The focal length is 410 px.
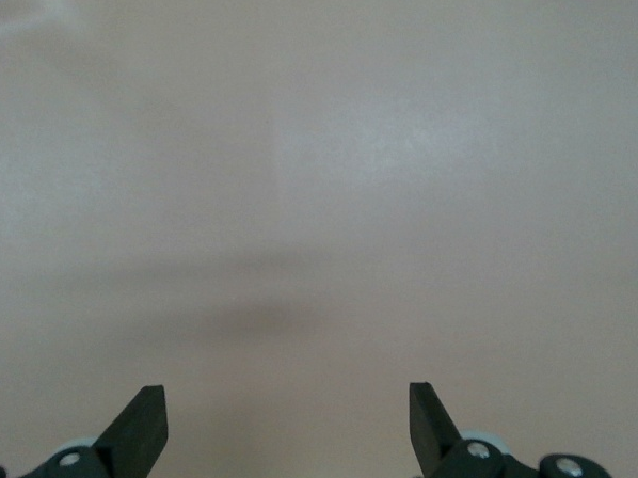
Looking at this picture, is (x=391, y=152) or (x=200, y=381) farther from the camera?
(x=200, y=381)

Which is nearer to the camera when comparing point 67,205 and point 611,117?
point 611,117

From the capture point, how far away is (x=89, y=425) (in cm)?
68.8

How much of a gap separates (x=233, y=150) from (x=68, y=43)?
0.974 feet

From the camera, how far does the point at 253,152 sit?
2.046 feet

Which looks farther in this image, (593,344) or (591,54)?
(593,344)

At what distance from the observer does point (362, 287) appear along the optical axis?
2.101ft

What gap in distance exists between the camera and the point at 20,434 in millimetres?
694

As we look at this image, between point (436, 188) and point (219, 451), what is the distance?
0.56 m

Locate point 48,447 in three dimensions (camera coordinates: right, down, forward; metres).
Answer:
(-0.462, 0.356, 0.695)

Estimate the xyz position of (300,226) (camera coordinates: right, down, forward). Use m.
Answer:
(-0.029, -0.019, 0.634)

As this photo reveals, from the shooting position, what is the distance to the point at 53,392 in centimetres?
68.3

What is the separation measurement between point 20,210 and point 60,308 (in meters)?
0.17

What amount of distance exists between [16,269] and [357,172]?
57.2cm

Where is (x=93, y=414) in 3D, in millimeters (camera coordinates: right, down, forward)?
(-380, 295, 685)

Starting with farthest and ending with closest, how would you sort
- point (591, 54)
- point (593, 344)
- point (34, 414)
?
point (34, 414) > point (593, 344) > point (591, 54)

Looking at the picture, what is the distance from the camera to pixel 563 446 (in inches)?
25.84

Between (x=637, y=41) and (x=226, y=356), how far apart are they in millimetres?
764

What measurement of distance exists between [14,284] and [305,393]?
0.51m

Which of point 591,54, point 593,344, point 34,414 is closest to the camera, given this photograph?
point 591,54

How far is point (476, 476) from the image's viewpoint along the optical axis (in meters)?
0.10

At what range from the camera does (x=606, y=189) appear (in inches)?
23.90

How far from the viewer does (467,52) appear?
59.3 centimetres
